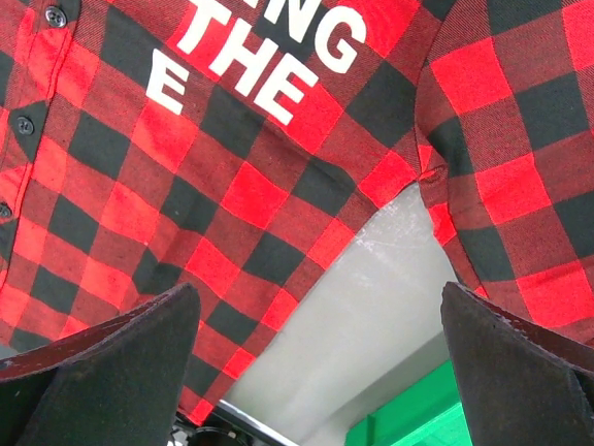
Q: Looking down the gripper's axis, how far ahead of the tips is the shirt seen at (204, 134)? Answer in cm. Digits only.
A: 14.7
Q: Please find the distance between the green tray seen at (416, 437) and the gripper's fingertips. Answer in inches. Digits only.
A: 8.8
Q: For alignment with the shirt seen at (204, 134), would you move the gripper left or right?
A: left
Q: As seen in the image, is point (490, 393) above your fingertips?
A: no
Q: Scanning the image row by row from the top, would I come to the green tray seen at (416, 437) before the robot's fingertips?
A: no
